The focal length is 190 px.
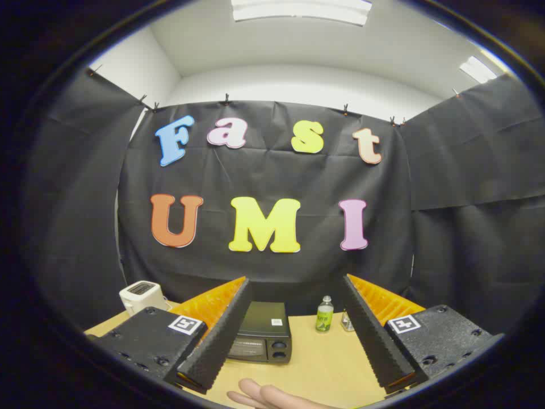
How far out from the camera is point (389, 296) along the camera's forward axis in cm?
8.6

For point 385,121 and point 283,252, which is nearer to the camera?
point 283,252

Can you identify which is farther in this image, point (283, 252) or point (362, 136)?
point (362, 136)

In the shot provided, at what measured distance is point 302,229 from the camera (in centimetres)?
90.5

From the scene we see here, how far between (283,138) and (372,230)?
800 millimetres

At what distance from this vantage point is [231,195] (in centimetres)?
94.2

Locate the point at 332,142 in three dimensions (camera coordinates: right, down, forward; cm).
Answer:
(36.5, -45.1, 106.0)

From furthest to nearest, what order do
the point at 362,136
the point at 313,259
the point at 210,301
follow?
the point at 362,136, the point at 313,259, the point at 210,301

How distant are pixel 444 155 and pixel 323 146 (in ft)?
2.447

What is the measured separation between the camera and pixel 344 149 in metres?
1.045

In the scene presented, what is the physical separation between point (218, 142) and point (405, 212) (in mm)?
1216

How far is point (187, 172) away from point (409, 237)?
135.4cm

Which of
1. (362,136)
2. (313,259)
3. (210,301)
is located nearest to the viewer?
(210,301)

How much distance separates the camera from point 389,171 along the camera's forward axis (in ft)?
3.259

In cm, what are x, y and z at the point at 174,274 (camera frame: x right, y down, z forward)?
(-52.5, 40.3, 80.9)

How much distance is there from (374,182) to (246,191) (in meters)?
0.737

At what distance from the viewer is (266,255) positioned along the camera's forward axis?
86.3 centimetres

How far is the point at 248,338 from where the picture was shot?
0.349 metres

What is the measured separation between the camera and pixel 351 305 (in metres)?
0.102

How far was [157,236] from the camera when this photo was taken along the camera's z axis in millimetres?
850

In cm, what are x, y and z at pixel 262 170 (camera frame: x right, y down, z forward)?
(-5.6, -20.8, 98.7)

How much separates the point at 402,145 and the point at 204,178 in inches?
52.27
